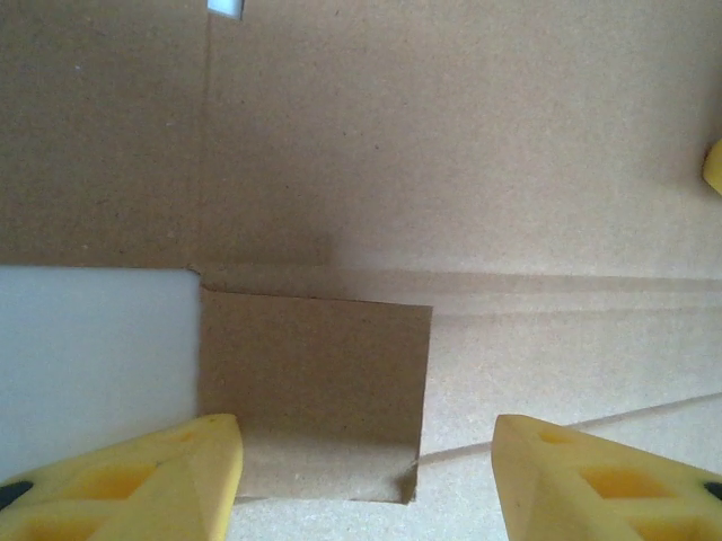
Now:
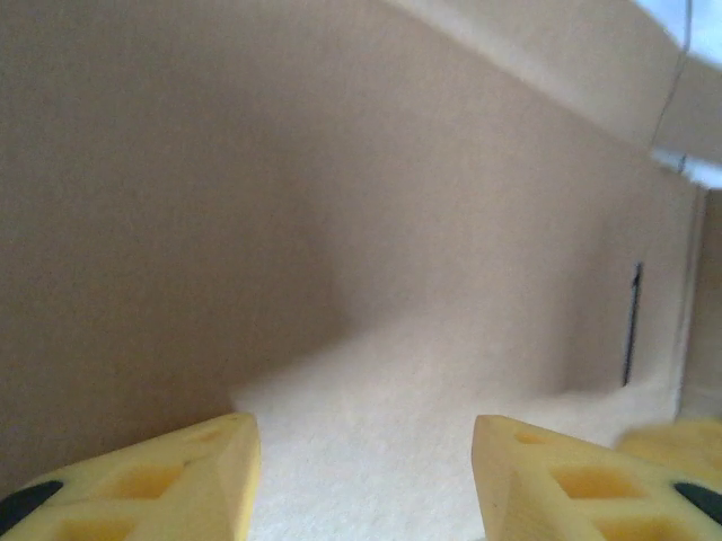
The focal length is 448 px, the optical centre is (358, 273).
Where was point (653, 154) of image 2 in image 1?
out of view
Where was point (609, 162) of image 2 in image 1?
out of view
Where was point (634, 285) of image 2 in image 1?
out of view
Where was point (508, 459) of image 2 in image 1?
on the gripper
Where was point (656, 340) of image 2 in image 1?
out of view
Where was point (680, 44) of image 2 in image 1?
out of view
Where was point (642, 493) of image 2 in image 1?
on the gripper
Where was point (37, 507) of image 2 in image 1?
on the gripper
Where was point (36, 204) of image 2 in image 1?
out of view
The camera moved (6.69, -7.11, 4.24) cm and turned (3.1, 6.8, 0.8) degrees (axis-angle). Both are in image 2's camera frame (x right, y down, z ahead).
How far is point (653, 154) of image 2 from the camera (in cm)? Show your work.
In image 1: out of view, so can't triangulate
Depth ≈ 21.3 cm
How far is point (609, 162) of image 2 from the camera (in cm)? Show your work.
In image 1: out of view, so can't triangulate
Depth ≈ 18.9 cm
